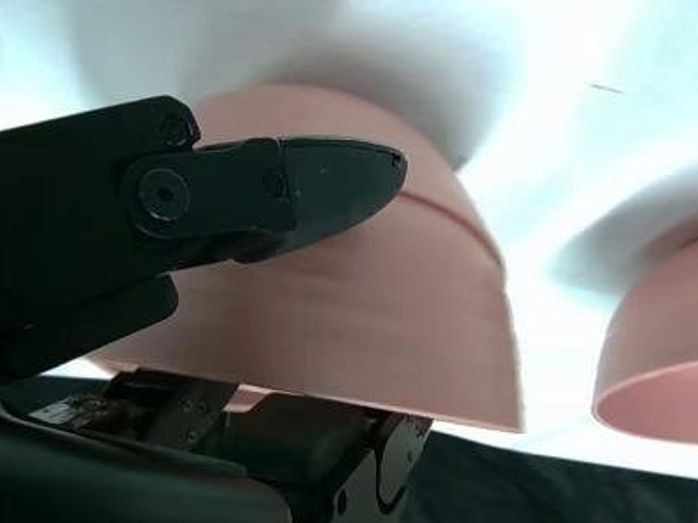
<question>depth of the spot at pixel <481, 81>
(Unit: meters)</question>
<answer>About 0.206 m.</answer>
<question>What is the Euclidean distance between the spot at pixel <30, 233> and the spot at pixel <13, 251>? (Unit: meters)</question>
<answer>About 0.003 m.</answer>
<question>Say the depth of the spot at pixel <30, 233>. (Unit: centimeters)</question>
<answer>About 7.9 cm.</answer>
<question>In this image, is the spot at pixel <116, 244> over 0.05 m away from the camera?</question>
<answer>Yes.</answer>
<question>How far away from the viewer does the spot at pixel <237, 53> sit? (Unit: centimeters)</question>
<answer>About 20.3 cm.</answer>
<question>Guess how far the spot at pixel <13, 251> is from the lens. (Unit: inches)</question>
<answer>About 3.0 in.</answer>
